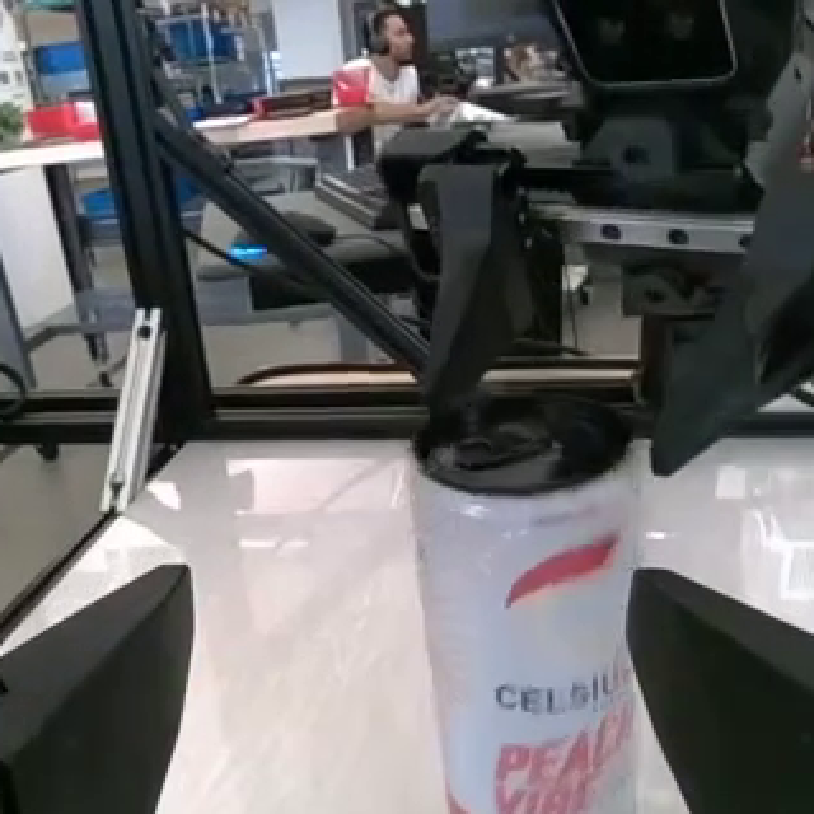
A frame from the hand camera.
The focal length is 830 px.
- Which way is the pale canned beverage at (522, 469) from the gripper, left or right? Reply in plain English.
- Easy: right.
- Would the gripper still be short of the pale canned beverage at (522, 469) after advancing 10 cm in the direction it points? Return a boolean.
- false
